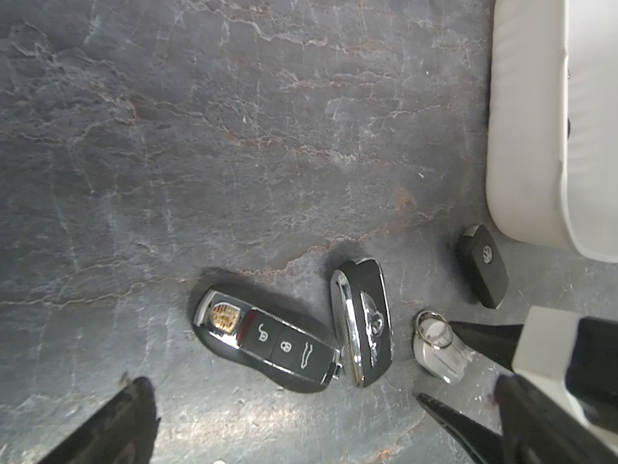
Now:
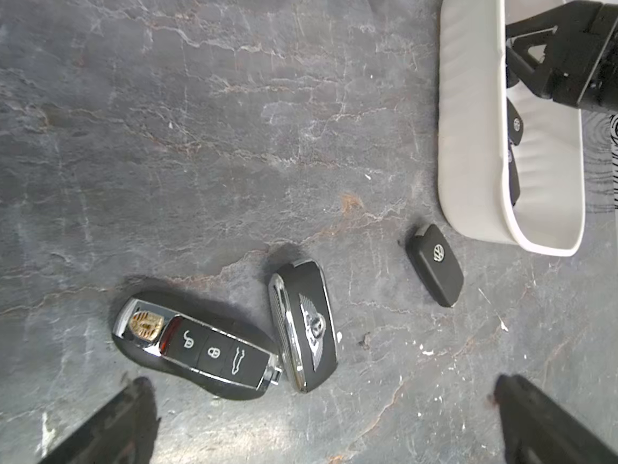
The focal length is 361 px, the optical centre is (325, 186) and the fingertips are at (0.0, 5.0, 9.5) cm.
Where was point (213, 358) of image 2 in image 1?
[285, 351]
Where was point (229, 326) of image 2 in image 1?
[298, 320]
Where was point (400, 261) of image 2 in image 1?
[448, 261]
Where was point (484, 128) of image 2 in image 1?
[542, 129]
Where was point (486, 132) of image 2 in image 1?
[544, 133]
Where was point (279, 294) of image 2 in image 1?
[342, 290]
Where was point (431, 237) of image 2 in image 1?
[481, 238]
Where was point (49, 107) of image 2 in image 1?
[137, 99]
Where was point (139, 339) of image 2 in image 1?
[218, 330]
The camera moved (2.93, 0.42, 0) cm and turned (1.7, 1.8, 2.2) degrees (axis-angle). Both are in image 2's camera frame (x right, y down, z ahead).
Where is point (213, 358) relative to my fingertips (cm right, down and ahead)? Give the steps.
Match in image 1: (285, 351)
Lens distortion: small
Without the rotation = (285, 351) rotated by (-1.7, -1.8, -2.2) degrees = (280, 366)
Shift in x = 280 - 213 = 67 px
Pixels from centre = 280 - 325 = -45 px
Depth = (focal length · move right - pixels from centre · move ahead) / shift = (361 · 2.93 - (-45) · 0) / 67 = (1057.73 - 0) / 67 = 1057.73 / 67 = 15.8 cm
Right of the camera ≈ -4.9 cm
Down from the camera ≈ 7.0 cm
Offset = (right, down, depth) - fingertips = (-4.9, 7.0, 15.8) - (0.0, 5.0, 9.5) = (-4.9, 2.0, 6.3) cm
If I closed now, would that point be between the fingertips? no
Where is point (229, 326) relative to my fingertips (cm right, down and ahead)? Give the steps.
Match in image 1: (298, 320)
Lens distortion: small
Without the rotation = (298, 320) rotated by (-1.7, -1.8, -2.2) degrees = (292, 334)
Shift in x = 292 - 229 = 63 px
Pixels from centre = 292 - 325 = -33 px
Depth = (focal length · move right - pixels from centre · move ahead) / shift = (361 · 2.93 - (-33) · 0) / 63 = (1057.73 - 0) / 63 = 1057.73 / 63 = 16.8 cm
Right of the camera ≈ -4.4 cm
Down from the camera ≈ 6.1 cm
Offset = (right, down, depth) - fingertips = (-4.4, 6.1, 16.8) - (0.0, 5.0, 9.5) = (-4.4, 1.1, 7.3) cm
If I closed now, would that point be between the fingertips? no
